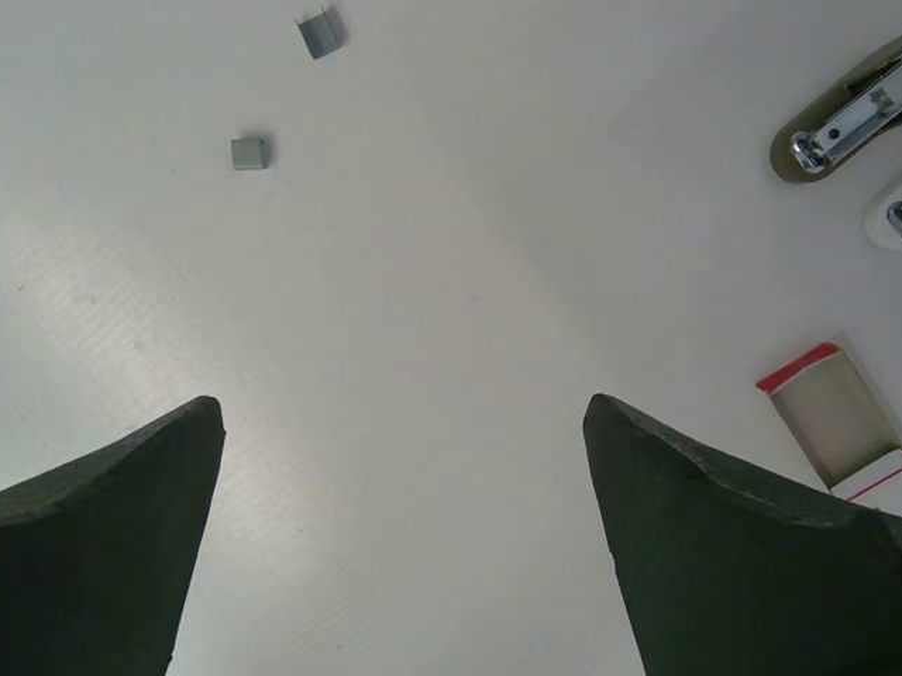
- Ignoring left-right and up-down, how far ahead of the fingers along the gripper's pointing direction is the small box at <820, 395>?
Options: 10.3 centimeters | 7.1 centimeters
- 7.1 centimeters
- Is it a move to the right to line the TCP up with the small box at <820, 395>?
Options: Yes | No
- Yes
